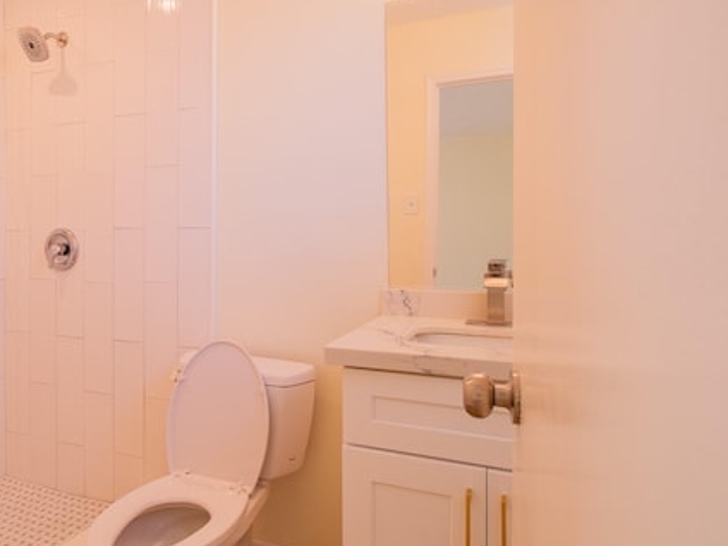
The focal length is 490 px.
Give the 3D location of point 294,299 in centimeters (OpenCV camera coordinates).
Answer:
(-24, 9, 162)

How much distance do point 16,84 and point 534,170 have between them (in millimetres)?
2187

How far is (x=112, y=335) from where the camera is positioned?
1.74 meters

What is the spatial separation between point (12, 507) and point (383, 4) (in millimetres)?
2218

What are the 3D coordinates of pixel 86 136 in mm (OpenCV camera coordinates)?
(-1081, -533, 1747)

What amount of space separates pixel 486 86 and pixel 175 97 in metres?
1.05

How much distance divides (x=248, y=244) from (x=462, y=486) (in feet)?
3.35

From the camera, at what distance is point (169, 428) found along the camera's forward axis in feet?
4.75

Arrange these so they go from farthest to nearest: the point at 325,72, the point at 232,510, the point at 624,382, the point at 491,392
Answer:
the point at 325,72 → the point at 232,510 → the point at 491,392 → the point at 624,382

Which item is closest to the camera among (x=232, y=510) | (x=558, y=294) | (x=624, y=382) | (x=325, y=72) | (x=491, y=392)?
(x=624, y=382)

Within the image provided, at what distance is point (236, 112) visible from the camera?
1645mm

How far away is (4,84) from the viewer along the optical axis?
1832mm

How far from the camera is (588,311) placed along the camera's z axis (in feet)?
1.08

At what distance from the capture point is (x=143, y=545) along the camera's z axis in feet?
4.20

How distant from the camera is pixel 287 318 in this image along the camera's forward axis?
5.32ft

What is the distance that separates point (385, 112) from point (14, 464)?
204cm

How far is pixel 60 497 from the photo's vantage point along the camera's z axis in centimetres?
178

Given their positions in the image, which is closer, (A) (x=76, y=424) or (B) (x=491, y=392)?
(B) (x=491, y=392)

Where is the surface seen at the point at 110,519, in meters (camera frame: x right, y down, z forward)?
(-0.67, 0.65, 1.20)

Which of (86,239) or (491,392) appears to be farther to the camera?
(86,239)

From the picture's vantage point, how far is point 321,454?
5.22 ft

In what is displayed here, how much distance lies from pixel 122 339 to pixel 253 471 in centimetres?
75

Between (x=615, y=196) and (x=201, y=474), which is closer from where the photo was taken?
(x=615, y=196)
